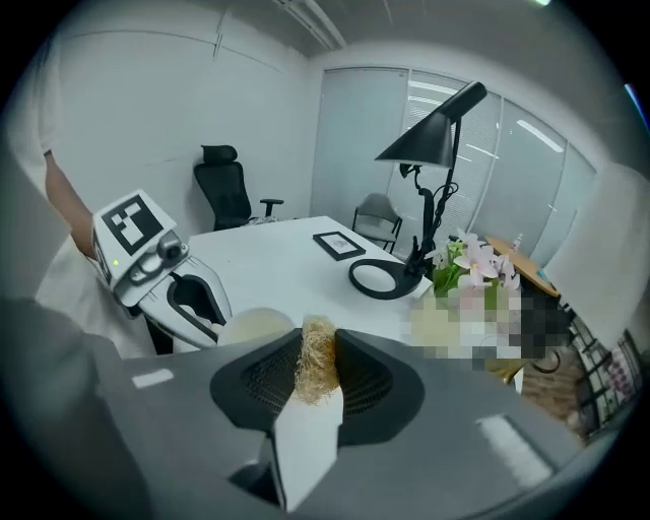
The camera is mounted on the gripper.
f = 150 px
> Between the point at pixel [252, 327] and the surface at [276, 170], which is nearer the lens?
point at pixel [252, 327]
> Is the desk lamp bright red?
No, it's black.
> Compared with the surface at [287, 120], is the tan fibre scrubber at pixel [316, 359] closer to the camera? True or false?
true
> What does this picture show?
A gripper holds a tan fibrous object in front of a white table with a black lamp and flowers, in an office-like room with chairs.
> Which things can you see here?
There is a black desk lamp, a white table, a dark frame, pink and white flowers, chairs, a tan fibrous object, a person's arm and a device with a black-and-white square marker.
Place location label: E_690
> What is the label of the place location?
The place location label is E_690.
